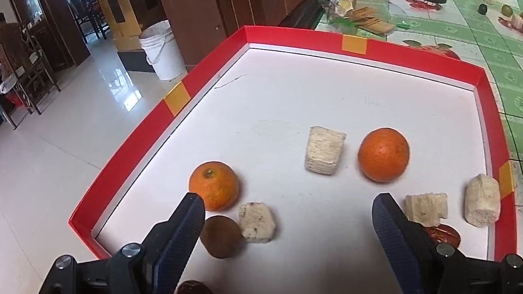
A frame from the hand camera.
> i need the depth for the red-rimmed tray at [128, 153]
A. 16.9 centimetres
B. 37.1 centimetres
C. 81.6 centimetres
A.
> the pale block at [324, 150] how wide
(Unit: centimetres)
2.1 centimetres
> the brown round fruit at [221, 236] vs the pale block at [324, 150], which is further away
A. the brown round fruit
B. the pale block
B.
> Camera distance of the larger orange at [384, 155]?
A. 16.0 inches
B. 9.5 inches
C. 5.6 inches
C.
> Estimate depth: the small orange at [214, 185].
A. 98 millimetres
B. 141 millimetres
B.
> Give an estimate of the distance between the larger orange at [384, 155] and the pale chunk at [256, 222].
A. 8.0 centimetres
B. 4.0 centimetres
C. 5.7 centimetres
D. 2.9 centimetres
A.
